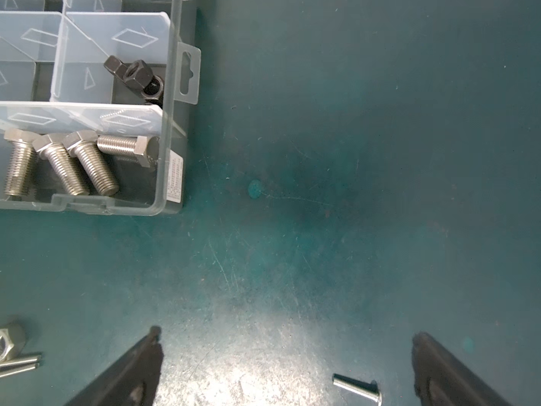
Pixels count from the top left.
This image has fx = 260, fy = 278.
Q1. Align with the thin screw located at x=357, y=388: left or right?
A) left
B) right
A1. B) right

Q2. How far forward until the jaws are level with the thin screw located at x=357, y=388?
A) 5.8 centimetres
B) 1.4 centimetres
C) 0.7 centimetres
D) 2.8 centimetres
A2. A) 5.8 centimetres

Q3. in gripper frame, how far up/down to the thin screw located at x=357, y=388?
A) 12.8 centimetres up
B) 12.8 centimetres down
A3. B) 12.8 centimetres down

